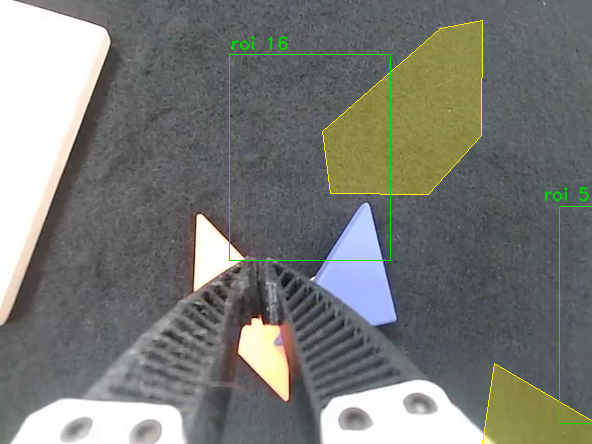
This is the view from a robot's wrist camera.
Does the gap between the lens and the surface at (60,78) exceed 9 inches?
no

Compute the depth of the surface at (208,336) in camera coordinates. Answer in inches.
3.9 inches

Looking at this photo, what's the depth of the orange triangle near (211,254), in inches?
6.4 inches

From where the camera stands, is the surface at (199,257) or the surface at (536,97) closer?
the surface at (199,257)

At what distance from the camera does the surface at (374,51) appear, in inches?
8.2 inches

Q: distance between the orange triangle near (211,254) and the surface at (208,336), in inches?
2.6 inches

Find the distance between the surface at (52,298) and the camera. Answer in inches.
6.0 inches

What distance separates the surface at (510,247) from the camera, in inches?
7.7 inches

